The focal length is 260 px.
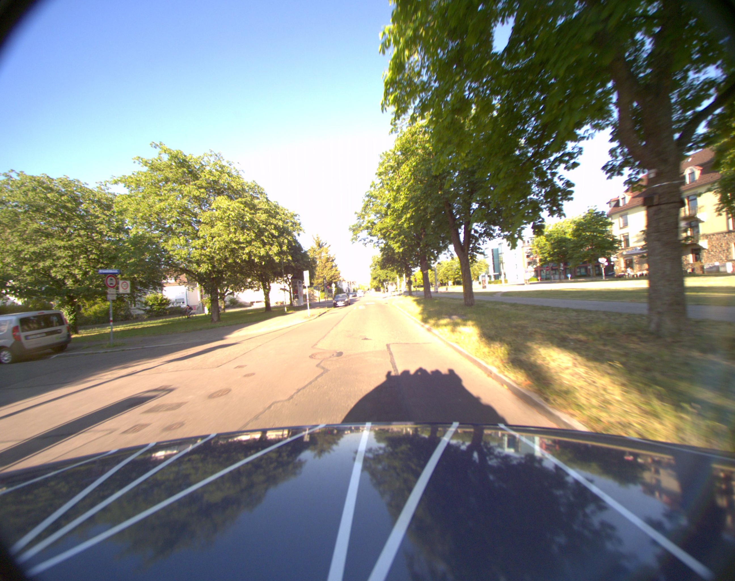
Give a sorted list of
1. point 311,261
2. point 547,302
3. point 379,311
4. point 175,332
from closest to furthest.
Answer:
point 547,302 < point 175,332 < point 379,311 < point 311,261

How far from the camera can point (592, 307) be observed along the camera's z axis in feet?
32.3

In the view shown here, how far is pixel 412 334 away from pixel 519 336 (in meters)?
3.53

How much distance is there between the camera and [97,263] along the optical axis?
17.2 m

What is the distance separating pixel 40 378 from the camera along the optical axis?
22.3ft

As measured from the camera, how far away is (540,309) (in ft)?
35.0

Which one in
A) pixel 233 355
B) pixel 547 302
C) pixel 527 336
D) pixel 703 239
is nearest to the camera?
pixel 527 336

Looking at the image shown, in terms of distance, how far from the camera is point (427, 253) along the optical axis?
2347 cm

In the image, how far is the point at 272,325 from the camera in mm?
15600

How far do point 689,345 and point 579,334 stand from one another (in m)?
2.00

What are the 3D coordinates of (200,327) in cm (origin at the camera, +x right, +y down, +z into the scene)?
(-1101, 223, 1688)

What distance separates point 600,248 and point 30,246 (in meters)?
53.0

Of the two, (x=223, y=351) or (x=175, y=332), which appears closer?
(x=223, y=351)

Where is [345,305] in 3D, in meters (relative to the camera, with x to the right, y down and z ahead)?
(-2.75, 1.48, 30.41)

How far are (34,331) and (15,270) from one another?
294 inches

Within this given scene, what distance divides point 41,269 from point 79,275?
1531 millimetres

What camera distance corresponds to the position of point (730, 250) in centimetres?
3084

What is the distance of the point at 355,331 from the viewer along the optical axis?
10.6 m

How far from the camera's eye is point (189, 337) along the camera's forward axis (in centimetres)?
1293

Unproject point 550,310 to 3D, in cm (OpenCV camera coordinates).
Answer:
(713, 67, 1014)

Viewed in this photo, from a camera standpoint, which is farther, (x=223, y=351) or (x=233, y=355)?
(x=223, y=351)

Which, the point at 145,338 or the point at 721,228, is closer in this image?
the point at 145,338

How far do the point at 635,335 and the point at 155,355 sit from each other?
14.1 meters
